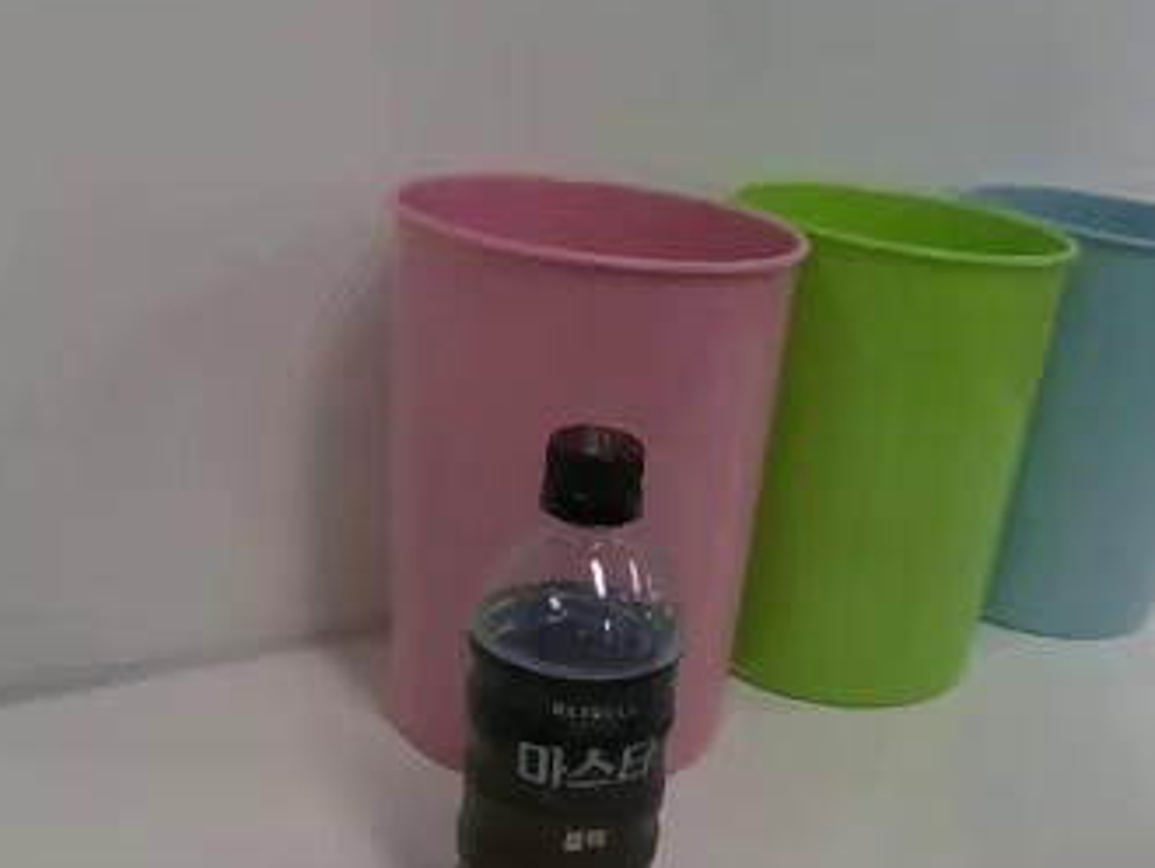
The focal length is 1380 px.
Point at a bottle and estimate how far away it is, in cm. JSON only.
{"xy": [568, 708], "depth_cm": 41.8}
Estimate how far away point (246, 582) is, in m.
0.617
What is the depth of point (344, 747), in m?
0.578
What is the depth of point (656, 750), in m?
0.447
